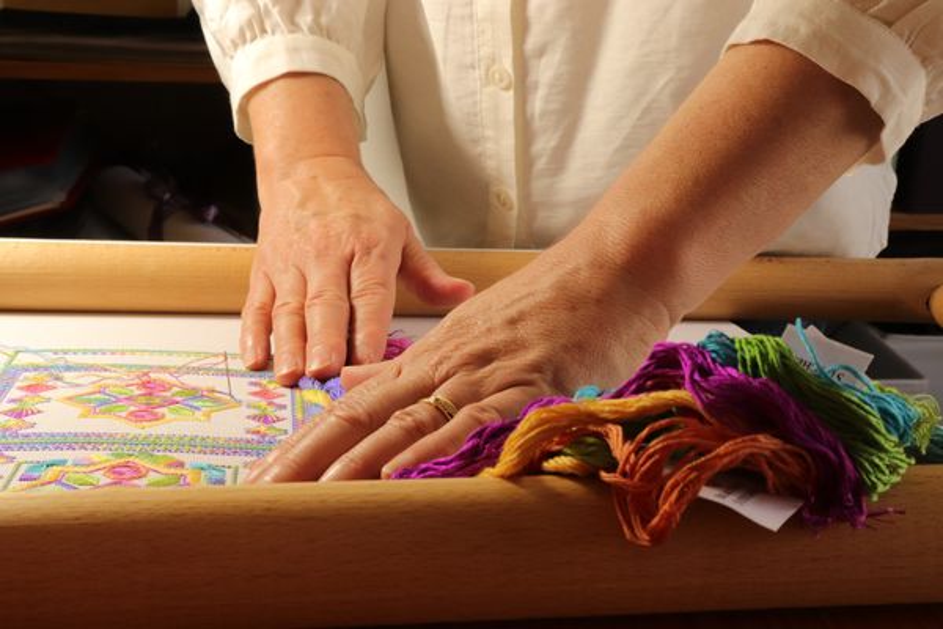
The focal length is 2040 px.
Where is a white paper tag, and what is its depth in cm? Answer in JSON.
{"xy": [750, 500], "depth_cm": 88.0}
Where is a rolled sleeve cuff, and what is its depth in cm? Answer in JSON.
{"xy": [288, 62], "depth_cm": 135.3}
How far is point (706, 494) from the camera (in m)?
0.878
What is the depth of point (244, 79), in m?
1.370
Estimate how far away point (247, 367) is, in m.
1.187
